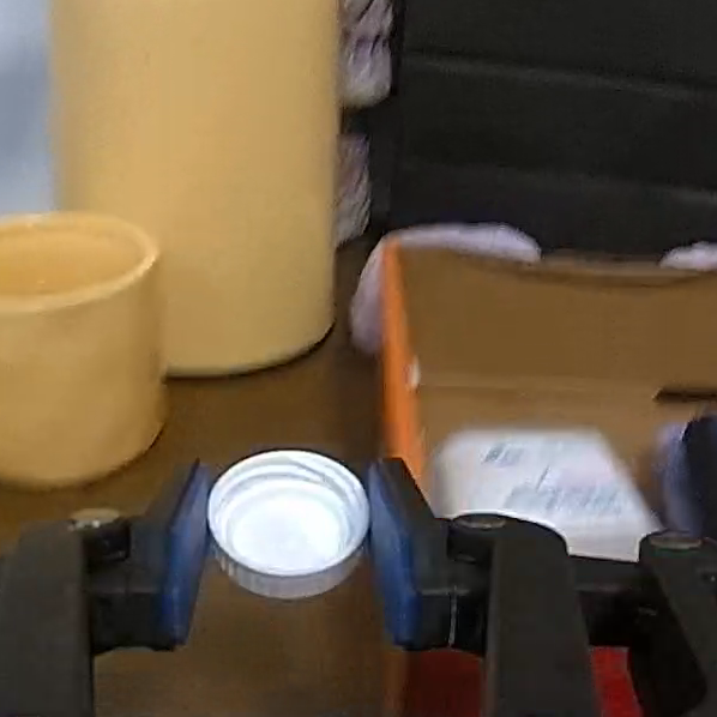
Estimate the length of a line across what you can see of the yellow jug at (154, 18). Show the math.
Actual size ~ 13.0 cm
Opposite edges: (52, 4), (339, 45)
Apparent size = sqrt((339 - 52)**2 + (45 - 4)**2) = 290 px
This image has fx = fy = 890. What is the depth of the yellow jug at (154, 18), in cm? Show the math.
Depth = focal length * actual size / apparent size = 890 * 13.0 / 290 = 39.9 cm
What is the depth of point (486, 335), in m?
0.39
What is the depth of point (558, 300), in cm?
37.7
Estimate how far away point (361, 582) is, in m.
0.28
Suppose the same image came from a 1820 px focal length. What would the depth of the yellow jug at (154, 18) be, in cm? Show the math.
Depth = focal length * actual size / apparent size = 1820 * 13.0 / 290 = 81.6 cm
